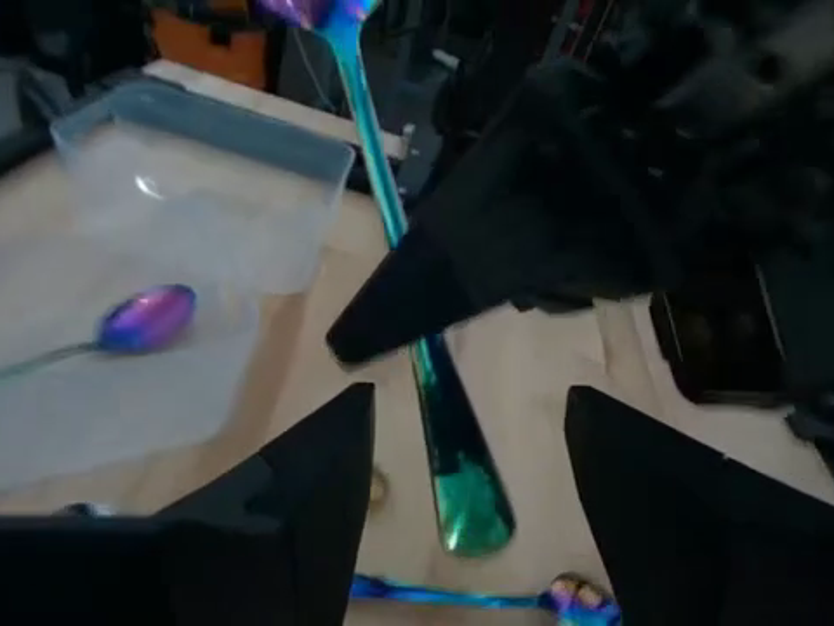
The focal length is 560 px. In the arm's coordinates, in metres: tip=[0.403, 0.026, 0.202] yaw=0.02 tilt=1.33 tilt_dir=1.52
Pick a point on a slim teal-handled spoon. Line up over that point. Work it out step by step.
Slim teal-handled spoon: at (424, 364)
Going straight down, the gripper lands: below the image
Error right in the image ≈ -0.006 m
Error up in the image ≈ 0.035 m
Image right, in the arm's axes = (cos(yaw), sin(yaw)) = (cos(0.02), sin(0.02)) = (1.000, 0.020)
Image up, in the arm's axes = (-sin(yaw), cos(yaw)) = (-0.020, 1.000)
Move = error right · image right + error up · image up = -0.006 · (1.000, 0.020) + 0.035 · (-0.020, 1.000) = (-0.007, 0.035) m
Goal = tip + move = (0.403, 0.026) + (-0.007, 0.035) = (0.396, 0.061) m
Length of the move = √((-0.007)² + 0.035²) = 0.036 m
Already lined up (within 0.02 m)? 0.036 ≥ 0.02, so no
